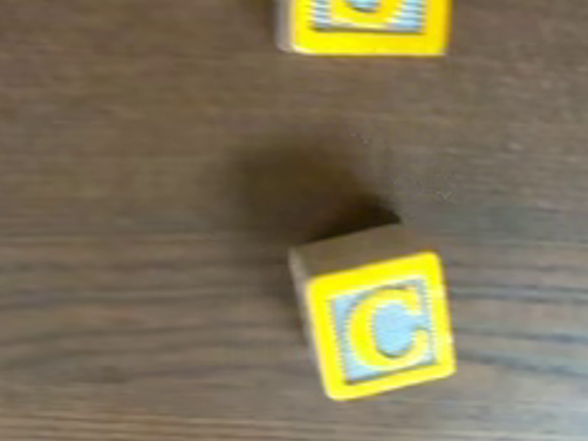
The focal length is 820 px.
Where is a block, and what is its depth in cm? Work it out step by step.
Position in the image: (372, 286)
Endpoints: (306, 329), (445, 294)
Size in pixels = sqrt((445 - 306)^2 + (329 - 294)^2) = 143 px
Physical size: about 3.2 cm
Distance = focal length * physical size / size in pixels = 820 * 3.2 / 143 = 18.3 cm
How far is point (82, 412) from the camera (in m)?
0.21
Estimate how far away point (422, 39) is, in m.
0.16
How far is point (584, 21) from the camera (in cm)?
19.5
